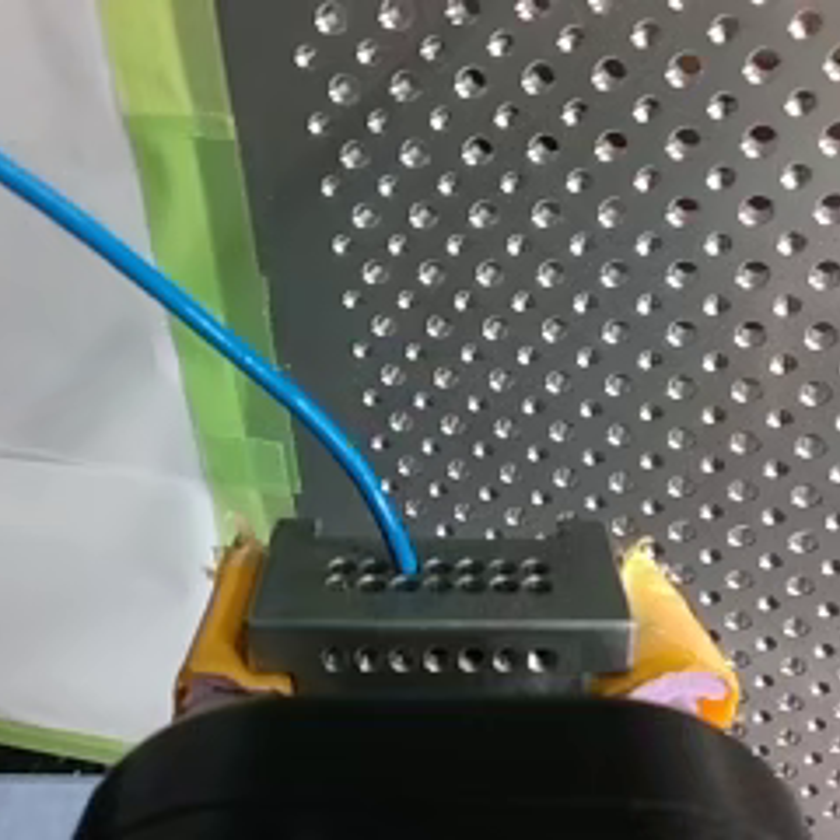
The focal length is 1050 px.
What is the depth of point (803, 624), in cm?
39.0
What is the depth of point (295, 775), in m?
0.08
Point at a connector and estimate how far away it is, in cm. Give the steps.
Position in the image: (439, 607)
Endpoints: (250, 607), (628, 607)
Size in the image = 628 - 250 = 378 px
Physical size ≈ 4.1 cm
Depth = focal length * physical size / size in the image = 1050 * 4.1 / 378 = 11.4 cm
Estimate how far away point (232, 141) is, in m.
0.34
